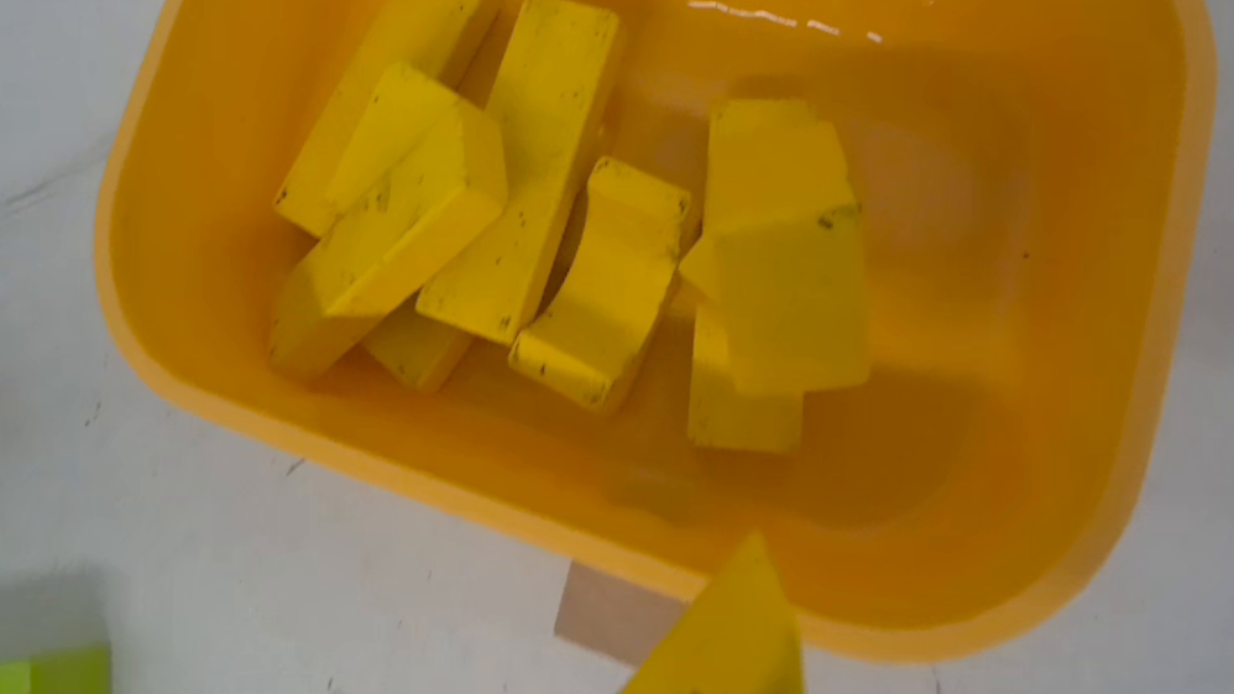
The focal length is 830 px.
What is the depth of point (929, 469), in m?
0.219
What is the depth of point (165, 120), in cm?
22.8
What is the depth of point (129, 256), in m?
0.219
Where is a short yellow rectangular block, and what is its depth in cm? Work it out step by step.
Pixel: (555, 74)
Edge pixels: (468, 332), (582, 5)
Span in the image = sqrt((582 - 468)^2 + (332 - 5)^2) = 346 px
Actual span: about 9.2 cm
Depth = focal length * actual span / span in the image = 830 * 9.2 / 346 = 22.1 cm
